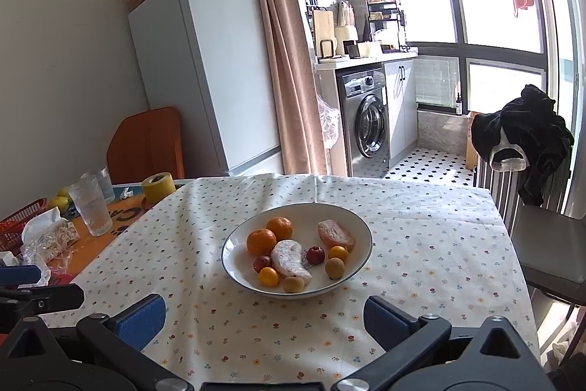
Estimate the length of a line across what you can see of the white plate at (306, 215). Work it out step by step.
Physical size ~ 20.6 cm
Edge pixels: (223, 266), (371, 236)
Size in the image = sqrt((371 - 223)**2 + (266 - 236)**2) = 151 px
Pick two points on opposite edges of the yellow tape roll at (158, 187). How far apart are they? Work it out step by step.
Physical size ~ 7.7 cm
Edge pixels: (144, 193), (173, 183)
Size in the image = sqrt((173 - 144)**2 + (193 - 183)**2) = 31 px
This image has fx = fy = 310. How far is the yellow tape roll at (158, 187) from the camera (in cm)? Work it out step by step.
Depth = focal length * physical size / size in the image = 310 * 7.7 / 31 = 77.0 cm
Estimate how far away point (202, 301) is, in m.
0.41
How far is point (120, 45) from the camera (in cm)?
125.7
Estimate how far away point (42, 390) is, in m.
0.04
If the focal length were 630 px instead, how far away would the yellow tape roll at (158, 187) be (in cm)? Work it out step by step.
Depth = focal length * physical size / size in the image = 630 * 7.7 / 31 = 156.5 cm
